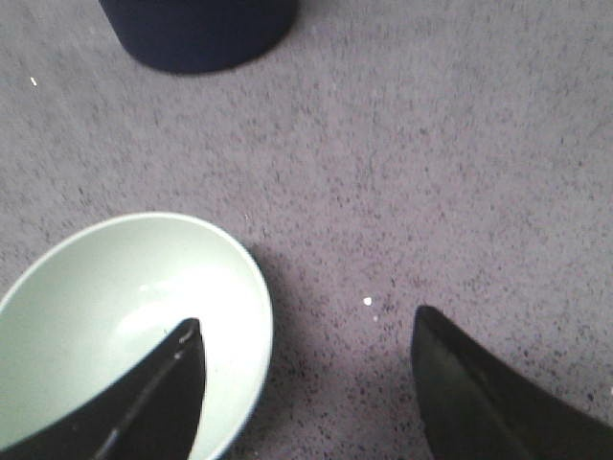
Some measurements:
For pixel 469,367 versus pixel 82,66, the deeper object is pixel 82,66.
Relative to the camera, pixel 610,364 sits at a depth of twenty-three centimetres.
Ranking pixel 236,301 and pixel 475,63 by depth, the farther comes out as pixel 475,63.
In this image, the depth of pixel 273,37 is roughly thirty-eight centimetres.
